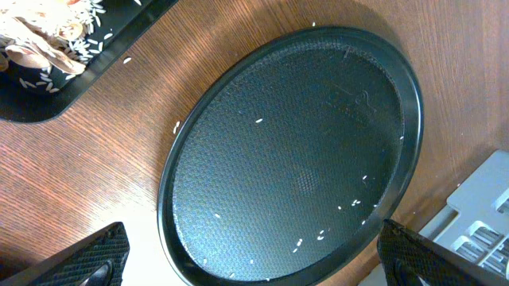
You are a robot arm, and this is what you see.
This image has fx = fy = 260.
To land the fingertips on the black tray at 30,106, translate the gripper 0.15 m left, 0.02 m up and 0.09 m forward.
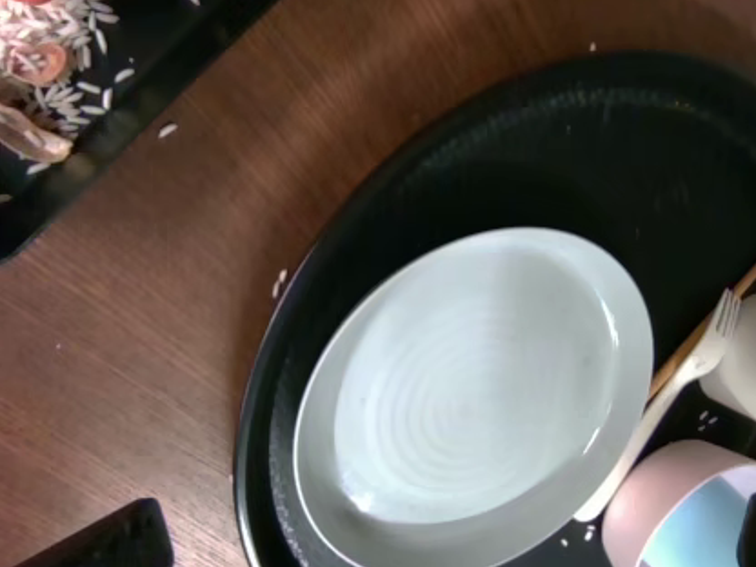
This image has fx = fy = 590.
To land the fingertips on the black tray at 629,151, translate the gripper 0.08 m right, 0.02 m up and 0.21 m forward.
